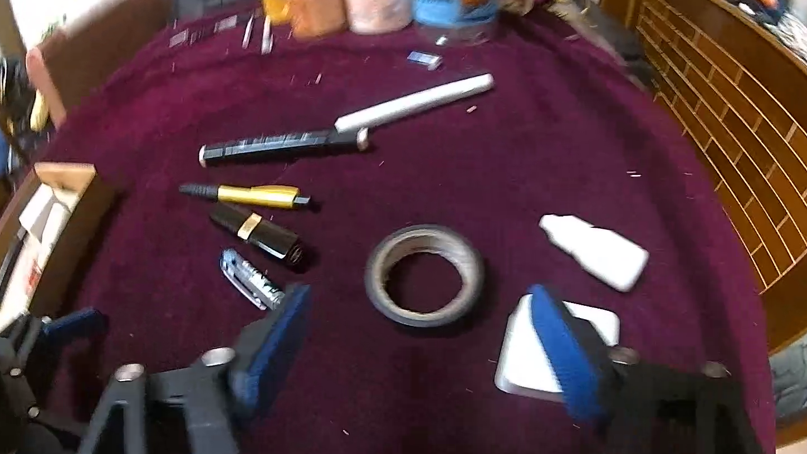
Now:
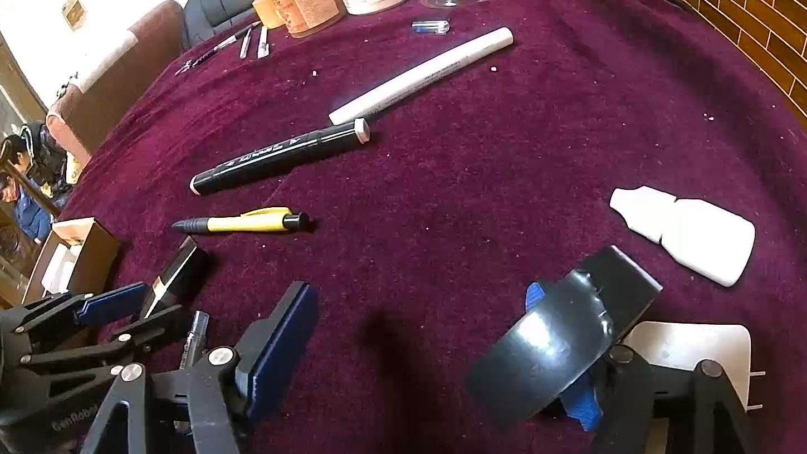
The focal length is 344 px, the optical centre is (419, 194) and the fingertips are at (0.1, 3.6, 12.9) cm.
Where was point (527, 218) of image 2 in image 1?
[483, 227]
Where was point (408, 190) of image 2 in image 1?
[397, 193]
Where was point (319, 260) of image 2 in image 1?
[321, 237]
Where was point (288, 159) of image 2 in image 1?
[297, 152]
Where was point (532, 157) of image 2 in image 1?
[493, 182]
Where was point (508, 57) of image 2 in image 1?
[486, 99]
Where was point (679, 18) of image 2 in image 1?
[628, 92]
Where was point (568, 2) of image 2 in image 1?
[542, 61]
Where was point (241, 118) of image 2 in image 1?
[247, 102]
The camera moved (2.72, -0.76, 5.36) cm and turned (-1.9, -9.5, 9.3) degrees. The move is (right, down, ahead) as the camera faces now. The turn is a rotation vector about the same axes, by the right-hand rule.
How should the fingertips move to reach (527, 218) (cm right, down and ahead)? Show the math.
Same point in image 1: (483, 227)
Lens distortion: too large to triangulate
Depth ≈ 14.3 cm
Right of the camera ≈ 4.7 cm
Down from the camera ≈ 1.0 cm
Offset = (right, down, depth) − fingertips = (4.7, 1.0, 14.3) − (0.1, 3.6, 12.9) = (4.6, -2.6, 1.4) cm
Between the fingers? no
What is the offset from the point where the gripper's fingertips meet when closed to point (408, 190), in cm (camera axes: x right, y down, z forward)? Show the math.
Same point in image 1: (397, 193)
Lens distortion: small
Without the rotation = (397, 193) rotated by (1.9, 9.5, -9.3) degrees = (453, 181)
Parallax in x = 453 − 408 = 45 px
Pixels from centre = 453 − 419 = 34 px
Depth = (focal length × move right − pixels from centre × move ahead) ÷ parallax = (344 × 2.72 − 34 × 5.36) ÷ 45 = (935.68 − 182.24) ÷ 45 = 753.44 ÷ 45 = 16.7 cm
Right of the camera = (x − centre x) × depth ÷ focal length = (408 − 419) × 16.7 ÷ 344 = -0.5 cm
Down from the camera = (y − centre y) × depth ÷ focal length = (190 − 194) × 16.7 ÷ 344 = -0.2 cm
Offset = (right, down, depth) − fingertips = (-0.5, -0.2, 16.7) − (0.1, 3.6, 12.9) = (-0.6, -3.8, 3.8) cm
Between the fingers? no
